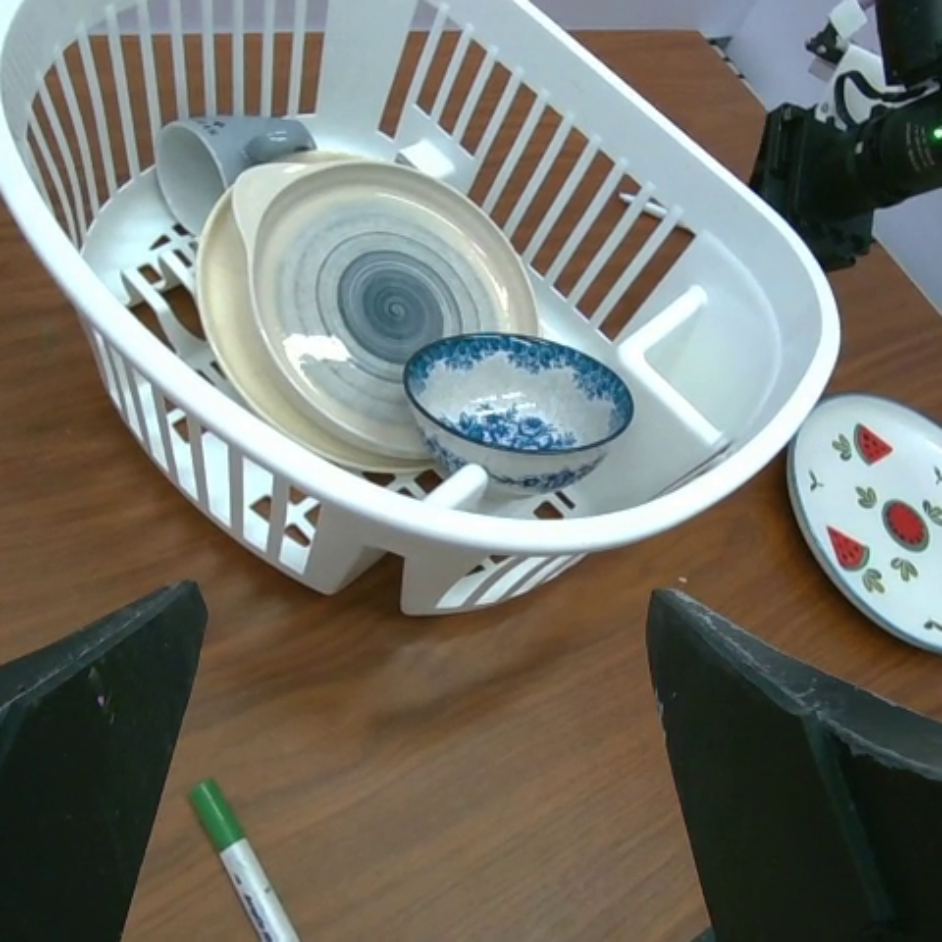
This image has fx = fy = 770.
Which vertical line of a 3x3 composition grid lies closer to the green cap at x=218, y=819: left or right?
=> left
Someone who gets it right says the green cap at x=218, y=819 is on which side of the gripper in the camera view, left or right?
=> left
